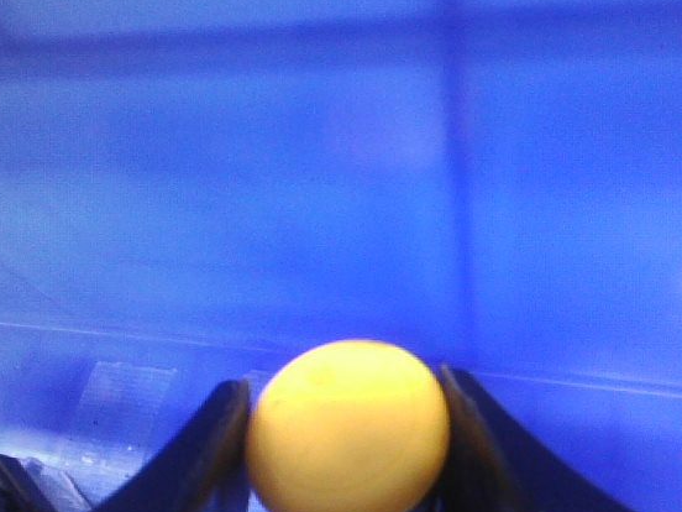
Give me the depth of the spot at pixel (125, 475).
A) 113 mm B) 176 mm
B) 176 mm

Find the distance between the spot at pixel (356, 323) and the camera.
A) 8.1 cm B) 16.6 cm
B) 16.6 cm

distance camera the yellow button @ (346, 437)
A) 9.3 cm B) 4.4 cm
A) 9.3 cm

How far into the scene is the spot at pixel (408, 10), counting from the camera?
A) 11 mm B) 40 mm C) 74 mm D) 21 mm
C) 74 mm

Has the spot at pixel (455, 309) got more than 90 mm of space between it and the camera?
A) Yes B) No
A) Yes

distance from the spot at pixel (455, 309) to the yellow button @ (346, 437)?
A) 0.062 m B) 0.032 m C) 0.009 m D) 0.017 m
A) 0.062 m

